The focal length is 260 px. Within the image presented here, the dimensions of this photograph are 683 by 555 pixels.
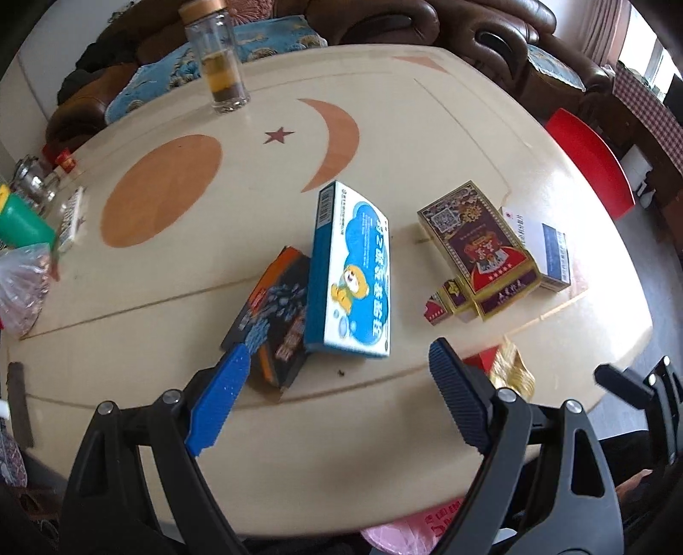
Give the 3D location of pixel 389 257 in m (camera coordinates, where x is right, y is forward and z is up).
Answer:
(0.035, 0.195, 0.013)

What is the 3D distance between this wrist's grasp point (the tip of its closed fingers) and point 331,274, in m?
0.04

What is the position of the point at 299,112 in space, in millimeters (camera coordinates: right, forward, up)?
(-57, 305, 220)

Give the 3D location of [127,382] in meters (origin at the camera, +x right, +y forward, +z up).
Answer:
(-0.198, 0.167, -0.100)

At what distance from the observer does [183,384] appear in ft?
0.56

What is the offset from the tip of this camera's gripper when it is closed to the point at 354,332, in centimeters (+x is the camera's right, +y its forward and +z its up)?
(0.7, 1.6, 0.2)

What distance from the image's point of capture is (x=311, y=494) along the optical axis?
13.8cm

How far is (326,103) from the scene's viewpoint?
1.028 ft

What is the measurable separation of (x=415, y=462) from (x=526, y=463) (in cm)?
10.7

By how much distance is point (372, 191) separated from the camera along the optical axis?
241 mm

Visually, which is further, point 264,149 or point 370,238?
point 264,149

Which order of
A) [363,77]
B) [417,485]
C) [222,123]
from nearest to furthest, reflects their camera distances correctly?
[417,485] → [222,123] → [363,77]

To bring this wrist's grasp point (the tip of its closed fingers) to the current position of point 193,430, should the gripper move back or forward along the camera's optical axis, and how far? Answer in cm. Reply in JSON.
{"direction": "back", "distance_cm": 7.1}

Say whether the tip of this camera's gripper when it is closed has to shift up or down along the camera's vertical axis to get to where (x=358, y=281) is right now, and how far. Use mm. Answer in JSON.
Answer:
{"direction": "up", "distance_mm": 31}

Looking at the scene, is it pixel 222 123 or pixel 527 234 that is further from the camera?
pixel 222 123

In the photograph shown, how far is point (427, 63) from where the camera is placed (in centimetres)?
39.7

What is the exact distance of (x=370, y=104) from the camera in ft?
1.02

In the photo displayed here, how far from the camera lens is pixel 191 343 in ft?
0.61

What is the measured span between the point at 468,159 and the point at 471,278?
0.568ft

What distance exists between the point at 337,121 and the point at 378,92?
111 mm

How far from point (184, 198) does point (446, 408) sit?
324mm

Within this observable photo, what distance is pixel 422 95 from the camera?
32.6cm

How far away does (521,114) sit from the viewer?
0.33m

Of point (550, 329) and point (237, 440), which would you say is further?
point (550, 329)

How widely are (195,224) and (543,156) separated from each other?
18.41 inches

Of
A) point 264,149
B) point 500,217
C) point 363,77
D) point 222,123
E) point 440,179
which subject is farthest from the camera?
point 363,77

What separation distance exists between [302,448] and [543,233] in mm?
275
